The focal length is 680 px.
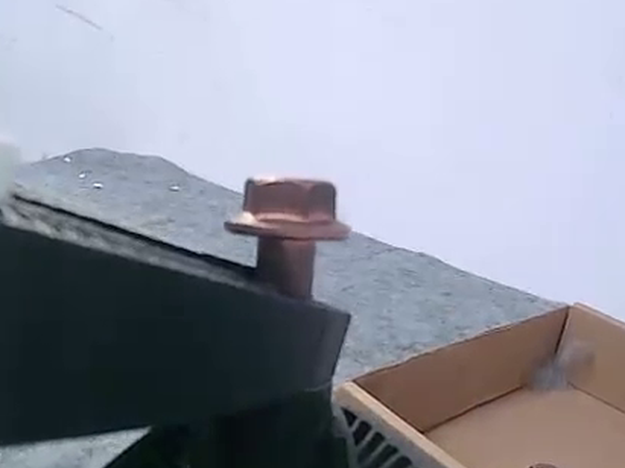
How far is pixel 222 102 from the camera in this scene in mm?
607

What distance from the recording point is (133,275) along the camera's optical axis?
0.258ft

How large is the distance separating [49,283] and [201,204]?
0.541 meters

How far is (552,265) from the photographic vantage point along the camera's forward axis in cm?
44.9

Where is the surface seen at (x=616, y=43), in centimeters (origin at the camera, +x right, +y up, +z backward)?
(17.7, 11.1, -40.4)

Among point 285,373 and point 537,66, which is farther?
point 537,66

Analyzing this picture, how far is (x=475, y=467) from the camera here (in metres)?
0.274

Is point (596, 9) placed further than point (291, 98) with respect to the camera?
No

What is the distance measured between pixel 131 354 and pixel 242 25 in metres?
0.532

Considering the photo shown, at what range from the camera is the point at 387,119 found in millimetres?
508

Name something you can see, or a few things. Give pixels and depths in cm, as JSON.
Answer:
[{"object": "bolt", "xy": [288, 218], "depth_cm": 11.1}, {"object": "box", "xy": [478, 360], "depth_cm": 30.5}]

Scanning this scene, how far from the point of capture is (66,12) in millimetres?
719

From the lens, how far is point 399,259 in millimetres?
516

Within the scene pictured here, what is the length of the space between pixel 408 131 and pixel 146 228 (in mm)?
209

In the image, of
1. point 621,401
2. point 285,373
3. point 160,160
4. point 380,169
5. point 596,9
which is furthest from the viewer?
point 160,160

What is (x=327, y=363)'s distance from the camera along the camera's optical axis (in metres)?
0.117

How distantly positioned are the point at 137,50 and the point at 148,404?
2.057 ft

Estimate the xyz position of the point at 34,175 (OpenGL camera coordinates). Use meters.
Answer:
(-0.255, 0.053, -0.639)
